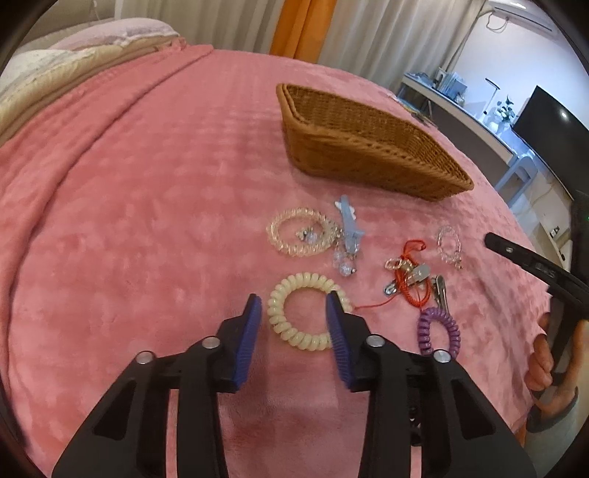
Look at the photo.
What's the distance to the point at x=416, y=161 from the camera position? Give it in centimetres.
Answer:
around 20.9 centimetres
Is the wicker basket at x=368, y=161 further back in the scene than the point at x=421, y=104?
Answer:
no
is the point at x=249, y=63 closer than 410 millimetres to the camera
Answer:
no
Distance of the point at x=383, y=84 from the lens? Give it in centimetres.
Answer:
around 166.0 centimetres
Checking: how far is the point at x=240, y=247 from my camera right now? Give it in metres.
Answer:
around 0.160 metres
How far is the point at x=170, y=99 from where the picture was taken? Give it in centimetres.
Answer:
around 30.2 centimetres
